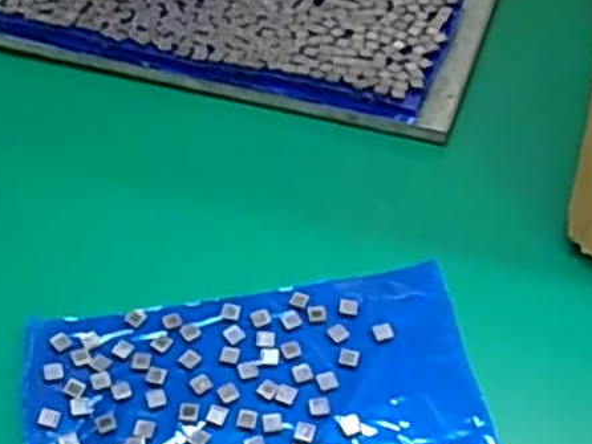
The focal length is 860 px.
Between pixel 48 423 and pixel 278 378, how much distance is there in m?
0.078

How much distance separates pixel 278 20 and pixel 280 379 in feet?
0.661

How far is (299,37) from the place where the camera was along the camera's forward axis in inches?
16.32

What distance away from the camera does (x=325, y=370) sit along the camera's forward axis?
0.294 m

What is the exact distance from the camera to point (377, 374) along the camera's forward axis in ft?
0.965

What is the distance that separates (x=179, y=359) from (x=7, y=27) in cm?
22.0

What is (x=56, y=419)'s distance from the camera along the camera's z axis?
0.912 feet

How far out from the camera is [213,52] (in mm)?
406

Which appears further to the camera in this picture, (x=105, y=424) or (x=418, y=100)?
(x=418, y=100)

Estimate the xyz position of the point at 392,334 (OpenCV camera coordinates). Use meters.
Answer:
(0.034, 0.040, 0.304)

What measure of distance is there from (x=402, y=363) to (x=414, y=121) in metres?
0.126

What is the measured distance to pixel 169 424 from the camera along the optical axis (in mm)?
280

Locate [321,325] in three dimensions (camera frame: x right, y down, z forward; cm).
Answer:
(0.9, 3.7, 30.8)

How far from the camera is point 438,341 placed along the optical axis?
11.87 inches

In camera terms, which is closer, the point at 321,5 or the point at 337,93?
the point at 337,93

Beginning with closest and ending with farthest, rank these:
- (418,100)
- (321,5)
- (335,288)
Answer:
1. (335,288)
2. (418,100)
3. (321,5)

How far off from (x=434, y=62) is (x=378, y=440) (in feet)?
0.645

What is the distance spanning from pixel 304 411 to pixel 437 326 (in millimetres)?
58

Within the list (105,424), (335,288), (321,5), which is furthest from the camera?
(321,5)

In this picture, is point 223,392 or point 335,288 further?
point 335,288

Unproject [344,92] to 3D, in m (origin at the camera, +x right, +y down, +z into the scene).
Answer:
(0.021, -0.057, 0.387)

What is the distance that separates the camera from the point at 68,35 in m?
0.418

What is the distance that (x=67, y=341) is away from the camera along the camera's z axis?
299 millimetres
